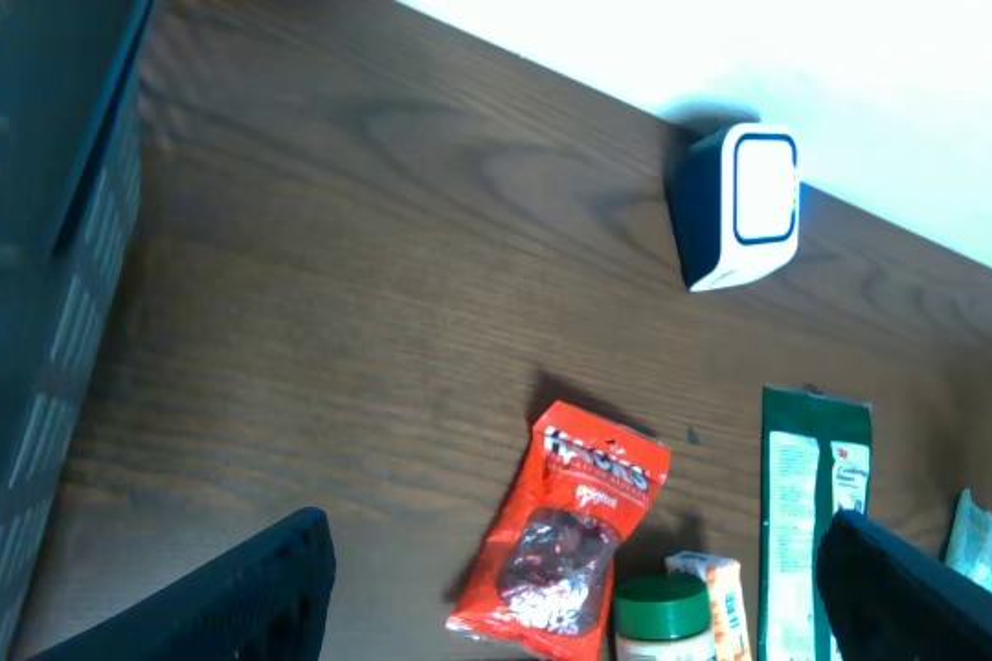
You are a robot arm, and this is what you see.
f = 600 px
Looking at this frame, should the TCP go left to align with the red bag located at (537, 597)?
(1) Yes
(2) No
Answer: (1) Yes
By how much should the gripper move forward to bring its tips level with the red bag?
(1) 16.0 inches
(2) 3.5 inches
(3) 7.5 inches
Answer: (3) 7.5 inches
